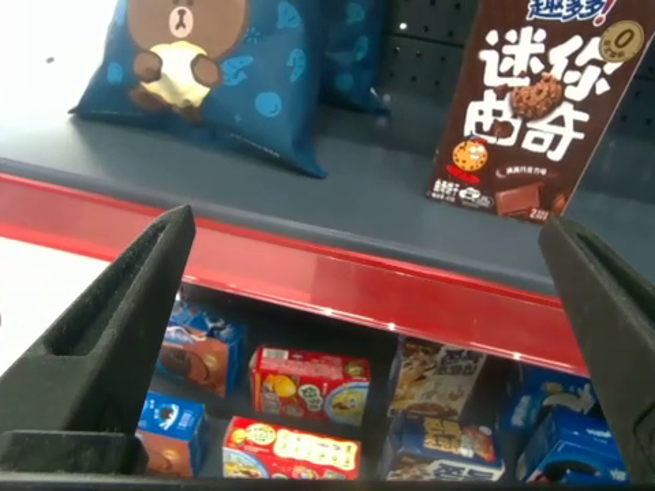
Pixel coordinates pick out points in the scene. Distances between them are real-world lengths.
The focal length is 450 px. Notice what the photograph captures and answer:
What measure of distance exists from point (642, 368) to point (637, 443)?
0.047 ft

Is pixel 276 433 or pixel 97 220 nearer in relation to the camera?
pixel 97 220

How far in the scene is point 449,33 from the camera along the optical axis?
0.45 metres

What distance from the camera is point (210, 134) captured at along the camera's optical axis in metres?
0.32

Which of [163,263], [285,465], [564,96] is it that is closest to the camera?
[163,263]

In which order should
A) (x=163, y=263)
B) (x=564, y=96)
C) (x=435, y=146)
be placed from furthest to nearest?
(x=435, y=146) > (x=564, y=96) > (x=163, y=263)

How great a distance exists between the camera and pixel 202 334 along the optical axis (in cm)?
60.6

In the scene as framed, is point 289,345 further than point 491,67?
Yes

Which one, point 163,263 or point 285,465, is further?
point 285,465

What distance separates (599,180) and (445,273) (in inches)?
8.36

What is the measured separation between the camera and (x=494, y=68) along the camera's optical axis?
0.26 metres

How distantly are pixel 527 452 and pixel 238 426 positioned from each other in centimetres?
37.4

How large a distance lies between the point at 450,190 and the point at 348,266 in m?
0.10

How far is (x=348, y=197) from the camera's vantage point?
0.31 m

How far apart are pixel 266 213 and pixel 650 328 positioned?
222 millimetres

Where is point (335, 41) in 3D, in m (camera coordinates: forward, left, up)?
(0.380, -0.007, 0.173)

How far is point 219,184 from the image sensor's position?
30.2cm

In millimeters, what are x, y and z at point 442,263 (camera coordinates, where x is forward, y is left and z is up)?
(263, -68, -11)

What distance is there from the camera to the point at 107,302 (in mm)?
92

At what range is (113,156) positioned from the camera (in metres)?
0.32

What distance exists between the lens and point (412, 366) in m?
0.59

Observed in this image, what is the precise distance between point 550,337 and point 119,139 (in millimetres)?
326

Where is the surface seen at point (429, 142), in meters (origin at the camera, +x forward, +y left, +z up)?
(0.395, -0.090, 0.091)
